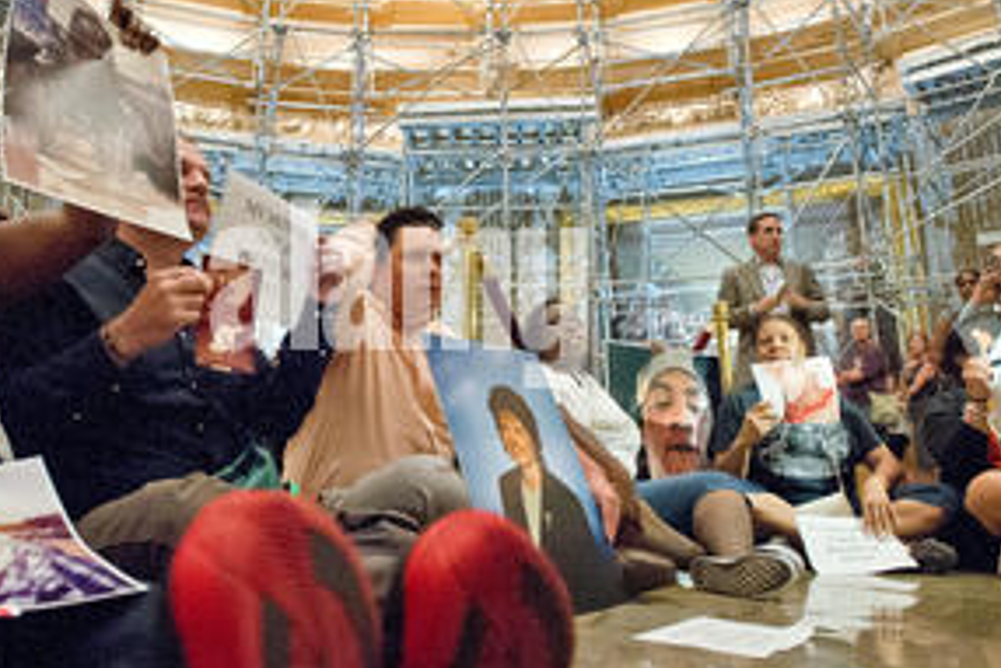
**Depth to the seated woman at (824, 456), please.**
The distance from the camera to the seated woman at (824, 456) comes out to 3.02 meters.

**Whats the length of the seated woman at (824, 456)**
A ruler laid along the seated woman at (824, 456) would read about 0.91 meters.

